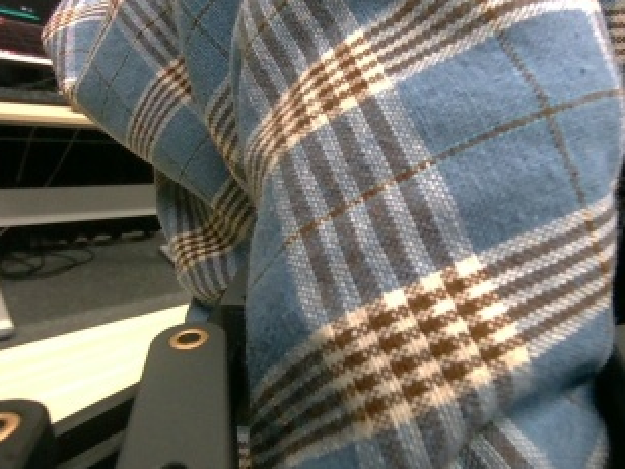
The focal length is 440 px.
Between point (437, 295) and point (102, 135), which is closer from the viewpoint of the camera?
point (437, 295)

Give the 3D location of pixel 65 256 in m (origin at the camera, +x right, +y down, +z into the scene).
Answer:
(-1.132, 0.103, 2.133)

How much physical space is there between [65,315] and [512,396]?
192.3 centimetres

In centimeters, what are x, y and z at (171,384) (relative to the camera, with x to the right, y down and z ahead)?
(-2.0, 2.2, 6.6)

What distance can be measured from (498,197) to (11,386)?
0.476 metres

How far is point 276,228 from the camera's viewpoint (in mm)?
65

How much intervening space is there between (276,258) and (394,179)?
20 millimetres

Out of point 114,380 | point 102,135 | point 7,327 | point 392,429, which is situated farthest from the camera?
point 102,135

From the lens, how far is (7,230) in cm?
205.9

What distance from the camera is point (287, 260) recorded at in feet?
0.205

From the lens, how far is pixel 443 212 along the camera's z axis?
0.054 meters

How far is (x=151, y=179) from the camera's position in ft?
7.395

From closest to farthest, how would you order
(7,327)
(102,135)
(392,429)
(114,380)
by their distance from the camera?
(392,429), (114,380), (7,327), (102,135)

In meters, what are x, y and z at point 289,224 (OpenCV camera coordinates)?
(-0.003, -0.001, 0.063)

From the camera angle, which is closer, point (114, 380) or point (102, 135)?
point (114, 380)

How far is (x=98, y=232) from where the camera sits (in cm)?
233.8

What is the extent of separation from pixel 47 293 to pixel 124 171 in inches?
25.36

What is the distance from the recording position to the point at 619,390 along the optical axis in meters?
0.062

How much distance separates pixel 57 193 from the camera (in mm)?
1867

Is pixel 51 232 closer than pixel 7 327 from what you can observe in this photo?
No

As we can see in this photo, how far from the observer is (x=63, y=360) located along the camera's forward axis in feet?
1.468

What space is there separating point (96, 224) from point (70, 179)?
338mm
